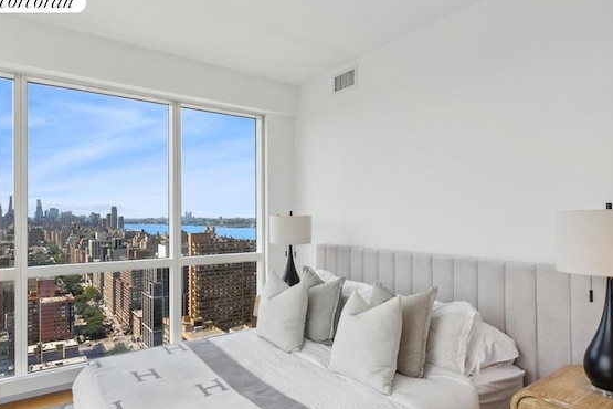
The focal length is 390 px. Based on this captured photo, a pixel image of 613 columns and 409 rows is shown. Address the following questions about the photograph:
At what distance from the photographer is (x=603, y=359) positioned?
5.38ft

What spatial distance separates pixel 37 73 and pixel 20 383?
2.46 metres

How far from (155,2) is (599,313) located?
10.8 ft

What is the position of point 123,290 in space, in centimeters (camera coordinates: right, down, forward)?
(-170, 79, 370)

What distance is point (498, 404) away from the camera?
2.08 m

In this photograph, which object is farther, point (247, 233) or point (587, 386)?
point (247, 233)

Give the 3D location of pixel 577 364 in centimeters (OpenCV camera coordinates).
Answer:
(144, 85, 204)

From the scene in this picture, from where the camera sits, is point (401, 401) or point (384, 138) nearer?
point (401, 401)

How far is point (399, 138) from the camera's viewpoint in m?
3.23

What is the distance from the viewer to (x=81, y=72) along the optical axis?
3.28 m

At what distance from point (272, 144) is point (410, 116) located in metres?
1.78

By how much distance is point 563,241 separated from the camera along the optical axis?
1.73 meters

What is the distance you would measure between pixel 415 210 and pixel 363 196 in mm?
613

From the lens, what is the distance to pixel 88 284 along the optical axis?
353 centimetres

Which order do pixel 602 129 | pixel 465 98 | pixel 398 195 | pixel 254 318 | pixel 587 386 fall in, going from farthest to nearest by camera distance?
pixel 254 318, pixel 398 195, pixel 465 98, pixel 602 129, pixel 587 386

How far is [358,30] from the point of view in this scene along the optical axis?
311 centimetres

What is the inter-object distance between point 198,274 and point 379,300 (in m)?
2.31

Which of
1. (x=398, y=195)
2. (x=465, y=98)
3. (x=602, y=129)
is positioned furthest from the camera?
(x=398, y=195)

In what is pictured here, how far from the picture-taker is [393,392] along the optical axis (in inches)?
74.2

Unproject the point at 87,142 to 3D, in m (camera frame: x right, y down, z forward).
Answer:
(-1.96, -0.56, 3.60)

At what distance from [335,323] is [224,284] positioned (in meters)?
1.89

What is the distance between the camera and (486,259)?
2533 millimetres

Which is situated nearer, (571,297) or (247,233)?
(571,297)
